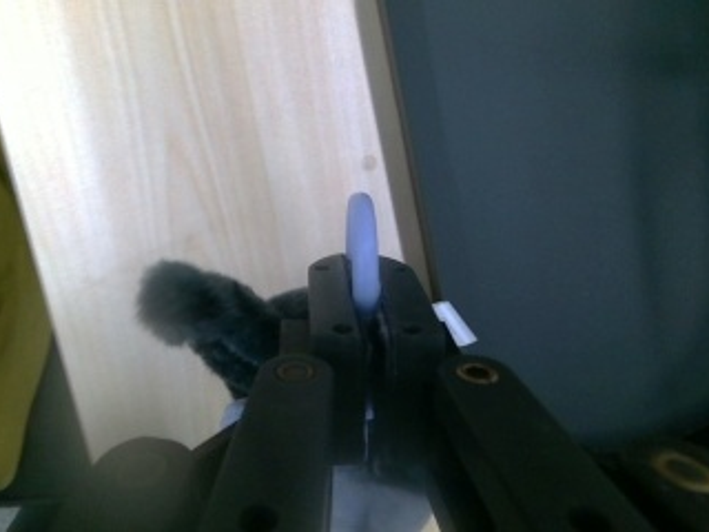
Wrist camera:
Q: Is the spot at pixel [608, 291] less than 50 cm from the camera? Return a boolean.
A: True
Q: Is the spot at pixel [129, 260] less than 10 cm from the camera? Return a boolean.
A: False
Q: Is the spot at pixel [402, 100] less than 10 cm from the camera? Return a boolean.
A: False
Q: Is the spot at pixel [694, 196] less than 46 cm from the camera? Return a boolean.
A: True
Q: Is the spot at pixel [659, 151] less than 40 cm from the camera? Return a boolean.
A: True
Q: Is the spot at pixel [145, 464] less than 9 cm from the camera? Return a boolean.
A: True
